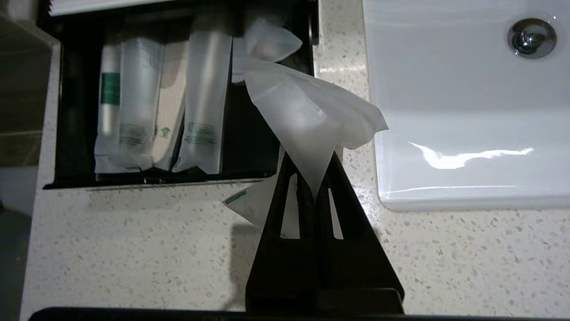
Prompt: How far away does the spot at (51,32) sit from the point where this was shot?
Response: The spot at (51,32) has a depth from the camera of 23 centimeters.

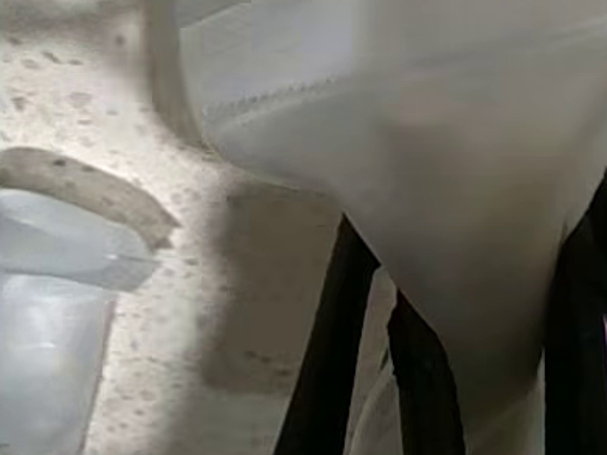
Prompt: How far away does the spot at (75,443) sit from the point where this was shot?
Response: The spot at (75,443) has a depth from the camera of 26 centimeters.

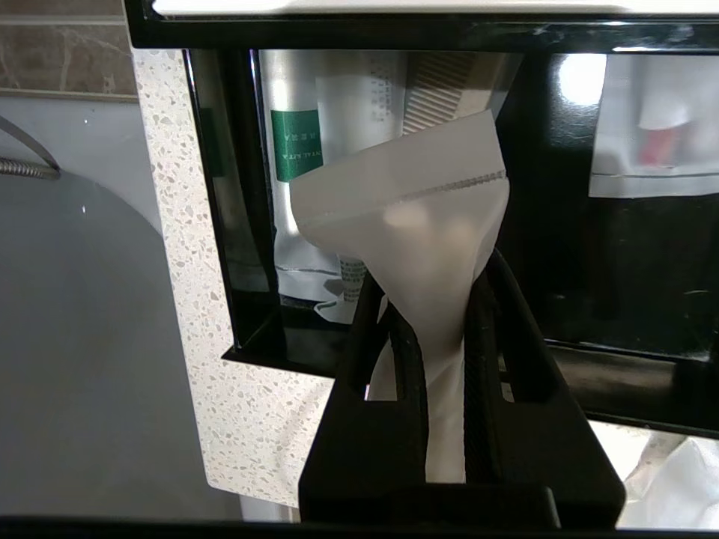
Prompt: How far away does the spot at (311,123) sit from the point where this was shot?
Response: The spot at (311,123) has a depth from the camera of 19 centimeters.

